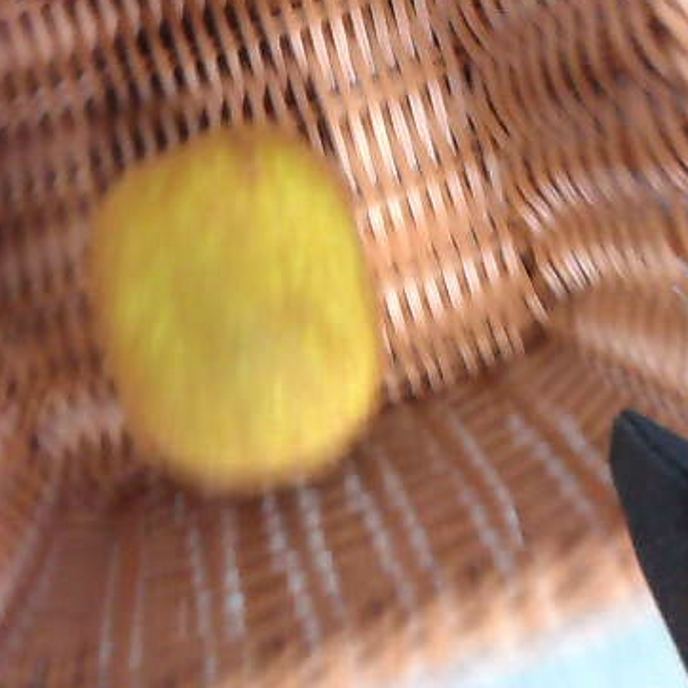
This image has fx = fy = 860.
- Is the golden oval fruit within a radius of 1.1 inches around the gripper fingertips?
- No.
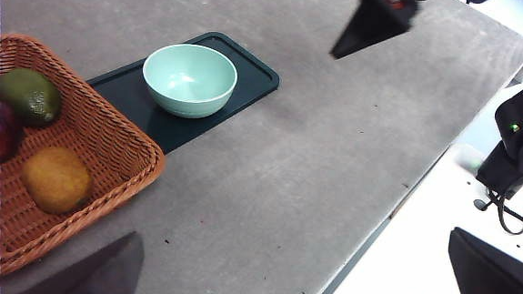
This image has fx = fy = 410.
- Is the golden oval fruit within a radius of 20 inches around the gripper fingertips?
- Yes.
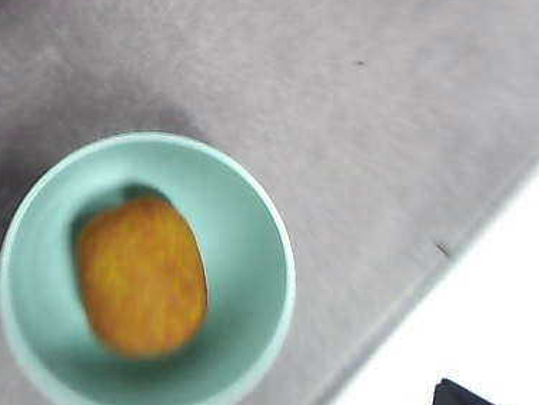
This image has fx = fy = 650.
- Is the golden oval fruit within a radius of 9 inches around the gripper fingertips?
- Yes.
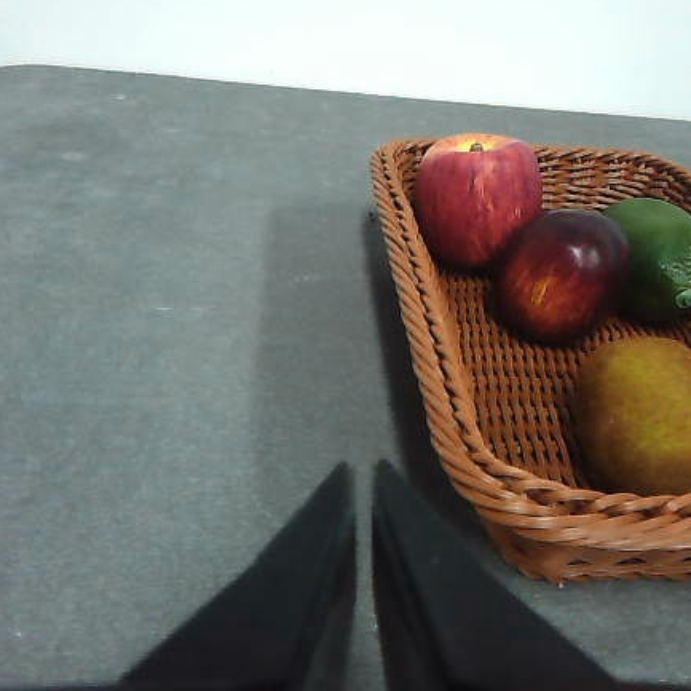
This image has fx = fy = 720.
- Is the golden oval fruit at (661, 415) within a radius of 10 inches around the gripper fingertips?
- Yes.
